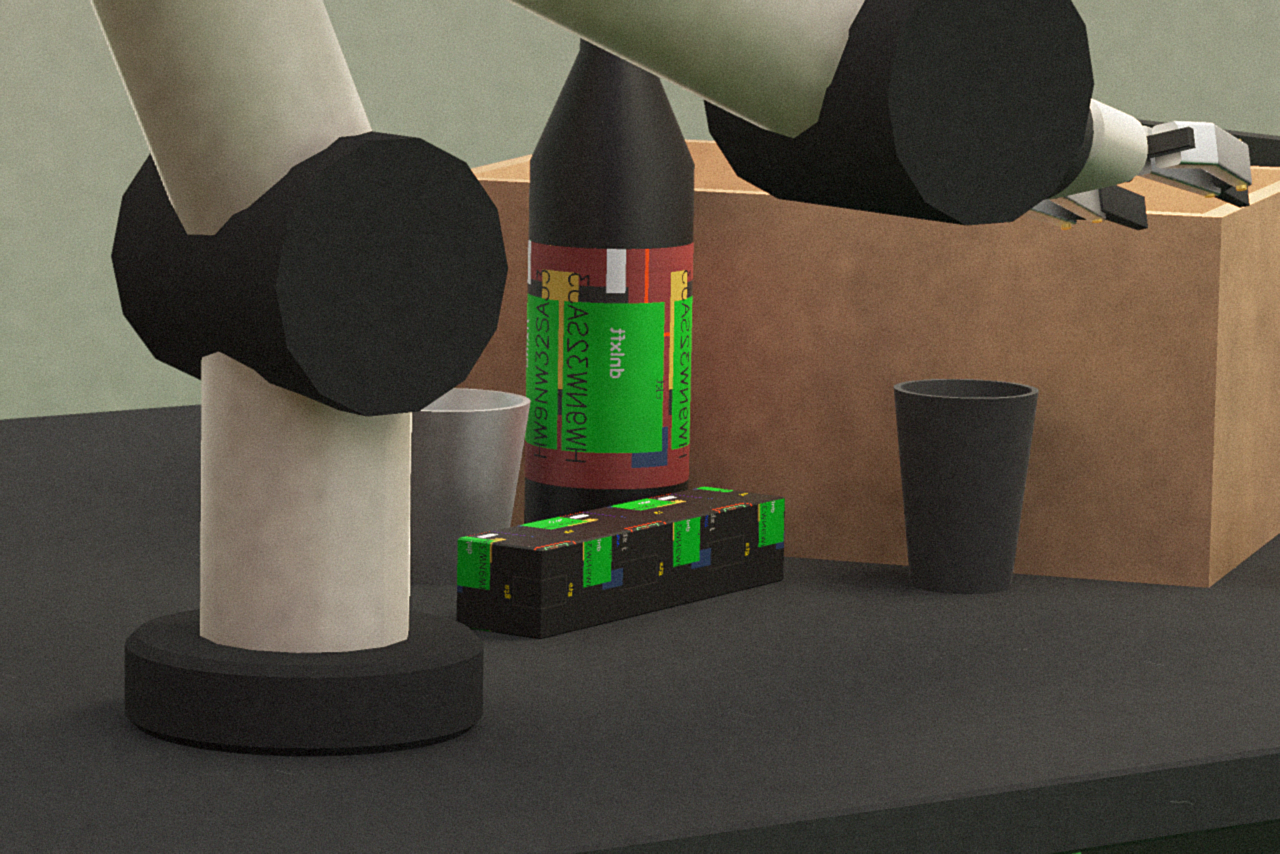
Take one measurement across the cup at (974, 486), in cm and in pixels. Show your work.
Real size ≈ 5.5 cm
Endpoints: (902, 486), (1024, 486)
Size in pixels = 1024 - 902 = 122 px
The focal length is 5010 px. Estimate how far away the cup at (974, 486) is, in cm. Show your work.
Distance = focal length * real size / size in pixels = 5010 * 5.5 / 122 = 225.9 cm
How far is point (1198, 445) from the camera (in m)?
2.283
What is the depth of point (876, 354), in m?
2.326
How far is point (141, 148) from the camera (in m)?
5.963
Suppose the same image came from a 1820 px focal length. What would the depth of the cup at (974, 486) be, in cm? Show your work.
Distance = focal length * real size / size in pixels = 1820 * 5.5 / 122 = 82.0 cm
